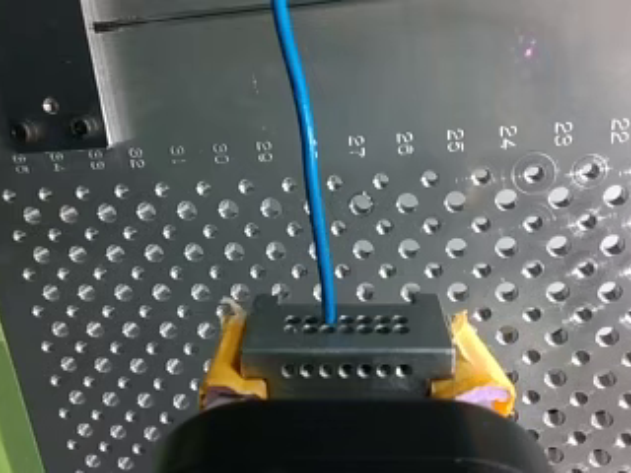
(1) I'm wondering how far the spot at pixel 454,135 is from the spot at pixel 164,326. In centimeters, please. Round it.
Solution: 17
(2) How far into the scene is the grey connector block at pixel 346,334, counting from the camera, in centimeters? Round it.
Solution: 11
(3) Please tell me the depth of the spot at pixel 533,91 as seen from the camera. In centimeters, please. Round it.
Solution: 22
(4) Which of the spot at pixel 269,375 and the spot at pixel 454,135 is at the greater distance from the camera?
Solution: spot at pixel 454,135
